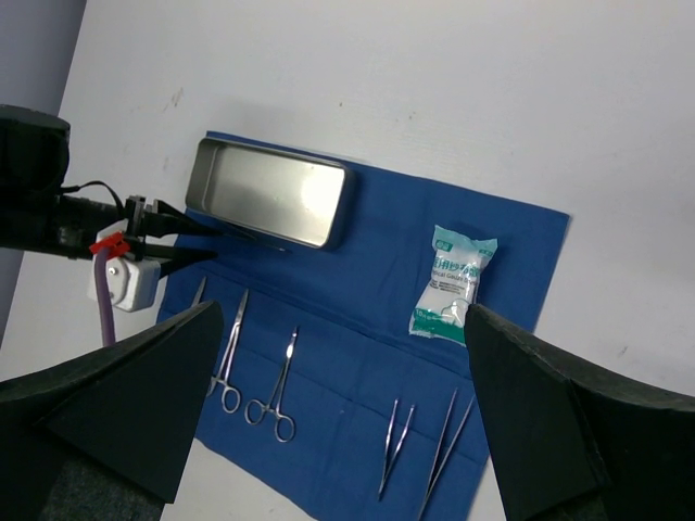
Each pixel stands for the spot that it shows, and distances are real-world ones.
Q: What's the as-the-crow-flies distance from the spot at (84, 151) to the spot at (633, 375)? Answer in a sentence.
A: A string stretched from the spot at (84, 151) to the spot at (633, 375) would measure 73.8 centimetres.
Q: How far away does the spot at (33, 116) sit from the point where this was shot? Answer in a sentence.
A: The camera sees the spot at (33, 116) at a depth of 34.8 centimetres.
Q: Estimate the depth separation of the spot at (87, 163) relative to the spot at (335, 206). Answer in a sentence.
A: Depth-wise, the spot at (87, 163) exceeds the spot at (335, 206) by 20.4 centimetres.
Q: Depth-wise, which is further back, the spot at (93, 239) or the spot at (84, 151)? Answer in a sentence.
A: When the spot at (93, 239) and the spot at (84, 151) are compared by camera distance, the farther is the spot at (84, 151).
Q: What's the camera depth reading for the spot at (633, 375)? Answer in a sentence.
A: Along the camera's viewing axis, the spot at (633, 375) is 33.1 centimetres out.
